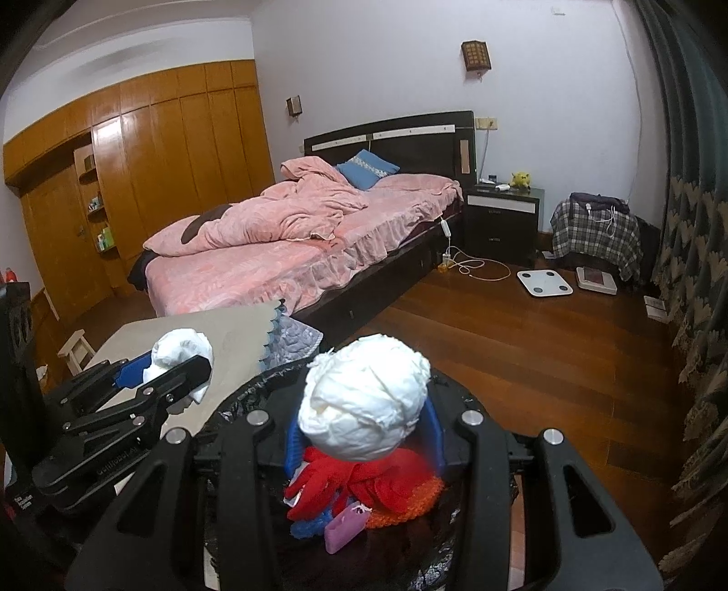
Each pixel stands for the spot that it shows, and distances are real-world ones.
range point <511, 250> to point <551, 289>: 0.40 m
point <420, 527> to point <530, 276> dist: 1.58 m
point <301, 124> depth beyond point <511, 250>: 1.12 m
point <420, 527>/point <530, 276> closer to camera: point <420, 527>
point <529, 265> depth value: 1.55 m
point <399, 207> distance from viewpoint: 1.45 m
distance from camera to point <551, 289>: 1.30 m
